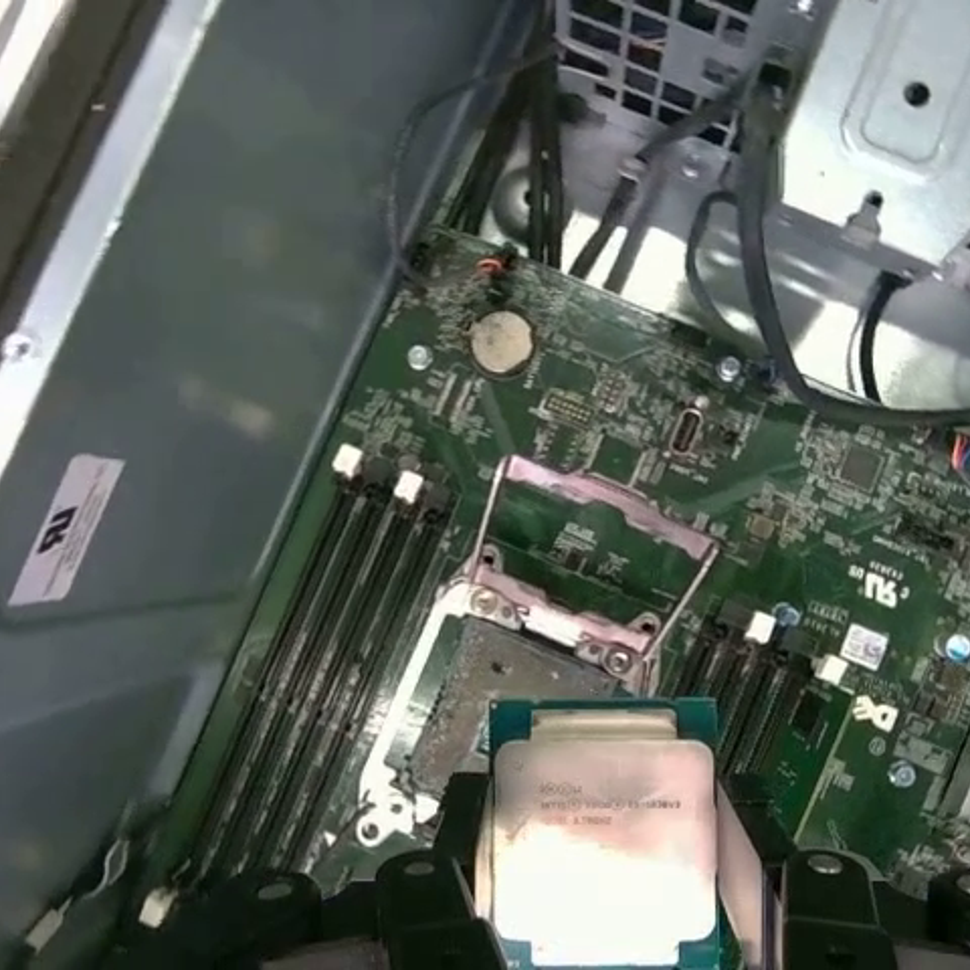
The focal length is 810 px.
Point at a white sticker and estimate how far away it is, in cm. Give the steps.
Pixel: (55, 556)
Endpoints: (35, 602), (98, 458)
Size in the image = sqrt((98 - 35)^2 + (602 - 458)^2) = 157 px
Actual size: about 3.0 cm
Distance = focal length * actual size / size in the image = 810 * 3.0 / 157 = 15.5 cm
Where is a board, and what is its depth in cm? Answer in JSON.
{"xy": [845, 530], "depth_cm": 25.8}
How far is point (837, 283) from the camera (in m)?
0.28
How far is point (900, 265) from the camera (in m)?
0.19
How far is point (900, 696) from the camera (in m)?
0.26
